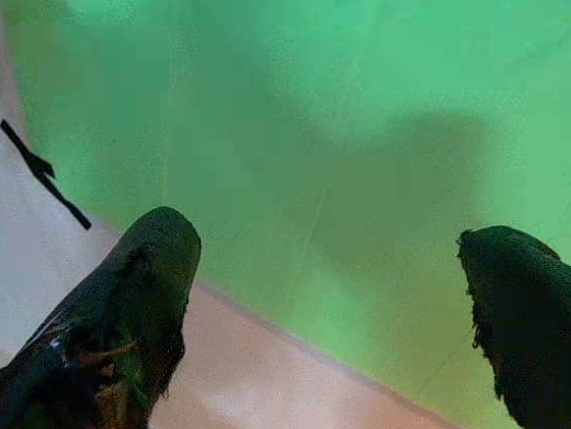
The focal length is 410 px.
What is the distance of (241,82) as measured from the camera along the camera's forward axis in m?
0.229

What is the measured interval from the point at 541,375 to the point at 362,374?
27.5 centimetres

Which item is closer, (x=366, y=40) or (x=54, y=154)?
(x=366, y=40)

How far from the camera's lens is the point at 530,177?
0.182m

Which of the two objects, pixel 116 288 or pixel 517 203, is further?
pixel 517 203

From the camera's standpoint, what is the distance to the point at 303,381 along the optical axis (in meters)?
0.372

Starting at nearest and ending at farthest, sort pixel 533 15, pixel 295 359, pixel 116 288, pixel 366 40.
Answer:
pixel 116 288 → pixel 533 15 → pixel 366 40 → pixel 295 359

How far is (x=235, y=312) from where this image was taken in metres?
0.362

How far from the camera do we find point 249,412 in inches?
17.89

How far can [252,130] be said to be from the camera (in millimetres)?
244

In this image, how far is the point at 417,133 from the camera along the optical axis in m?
0.196

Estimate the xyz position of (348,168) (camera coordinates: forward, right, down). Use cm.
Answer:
(22.6, 3.5, -2.5)

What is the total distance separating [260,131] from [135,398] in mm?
191

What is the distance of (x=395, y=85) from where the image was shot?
189 millimetres

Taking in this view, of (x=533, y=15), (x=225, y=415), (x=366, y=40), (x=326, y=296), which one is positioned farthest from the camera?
(x=225, y=415)

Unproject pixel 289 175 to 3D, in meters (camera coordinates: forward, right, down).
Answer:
(0.249, 0.003, -0.024)

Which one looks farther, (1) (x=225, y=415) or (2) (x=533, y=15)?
(1) (x=225, y=415)

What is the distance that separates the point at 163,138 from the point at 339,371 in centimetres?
22.8

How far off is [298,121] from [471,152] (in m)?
0.090

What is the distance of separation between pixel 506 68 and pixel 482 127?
0.088 feet

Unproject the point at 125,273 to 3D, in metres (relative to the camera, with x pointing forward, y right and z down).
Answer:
(0.074, -0.028, 0.010)

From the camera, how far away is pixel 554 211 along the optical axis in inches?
7.28

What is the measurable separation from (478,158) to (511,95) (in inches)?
1.25
